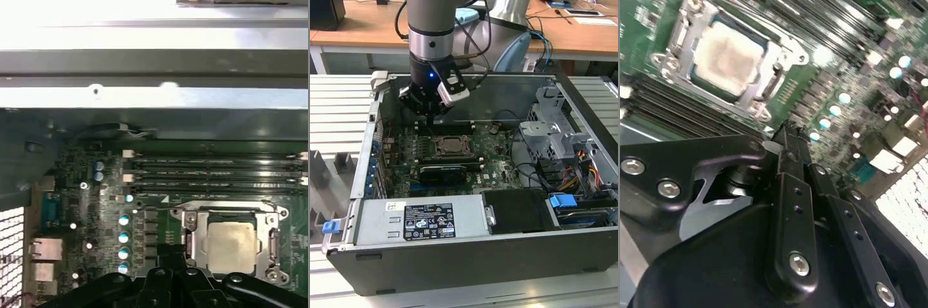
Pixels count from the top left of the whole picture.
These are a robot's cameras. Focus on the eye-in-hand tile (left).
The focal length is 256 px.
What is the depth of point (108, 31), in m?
0.260
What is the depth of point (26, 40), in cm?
26.1
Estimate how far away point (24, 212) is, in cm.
19.2
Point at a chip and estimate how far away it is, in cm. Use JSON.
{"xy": [232, 244], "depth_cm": 21.4}
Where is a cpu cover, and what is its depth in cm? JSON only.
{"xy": [196, 221], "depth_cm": 21.9}
